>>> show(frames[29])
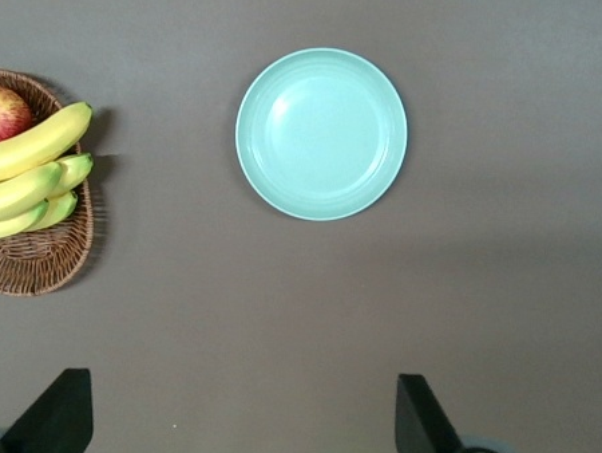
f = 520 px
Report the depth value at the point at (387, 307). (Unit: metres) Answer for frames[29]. 0.672 m
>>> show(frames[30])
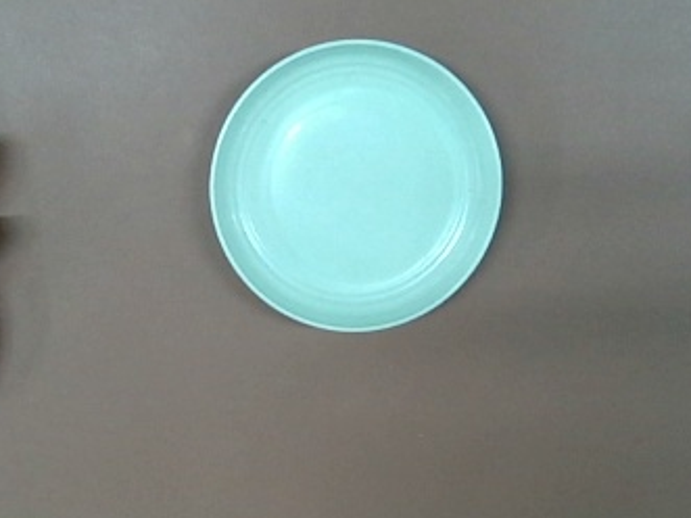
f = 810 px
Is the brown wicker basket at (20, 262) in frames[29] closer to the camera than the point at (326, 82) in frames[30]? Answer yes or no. no
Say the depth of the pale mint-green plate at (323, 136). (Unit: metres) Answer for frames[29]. 0.620 m
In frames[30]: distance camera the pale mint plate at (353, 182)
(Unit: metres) 0.578 m
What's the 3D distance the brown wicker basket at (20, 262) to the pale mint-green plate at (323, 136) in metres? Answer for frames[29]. 0.421 m
